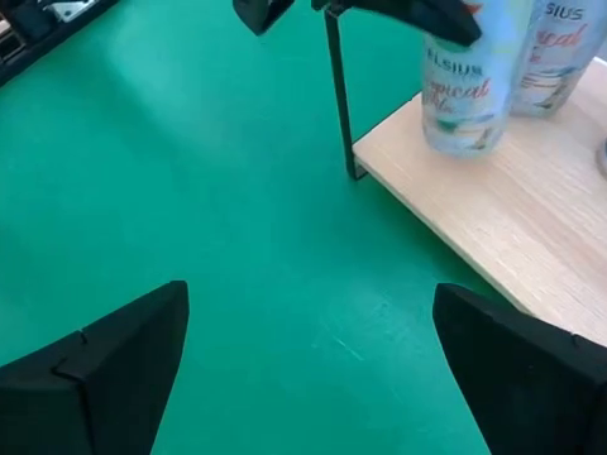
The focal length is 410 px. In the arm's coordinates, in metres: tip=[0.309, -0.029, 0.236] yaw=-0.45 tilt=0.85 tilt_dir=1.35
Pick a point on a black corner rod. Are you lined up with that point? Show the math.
Black corner rod: pixel (338, 87)
Where the gripper would land if lowered vertically: (367, 389)
Error right in the image ≈ 0.006 m (measured parallel to the ground, though from here the point appears left of the landing spot)
Error up in the image ≈ 0.185 m
Image right, in the arm's axes = (cos(yaw), sin(yaw)) = (cos(-0.45), sin(-0.45)) = (0.900, -0.435)
Image up, in the arm's axes = (-sin(yaw), cos(yaw)) = (0.435, 0.900)
Move = error right * image right + error up * image up = 0.006 * (0.900, -0.435) + 0.185 * (0.435, 0.900) = (0.086, 0.164) m
Target = tip + move = (0.309, -0.029) + (0.086, 0.164) = (0.395, 0.135) m
Distance to move = sqrt(0.086^2 + 0.164^2) = 0.185 m
Lined up (within 0.02 m)? 0.185 >= 0.02, so no
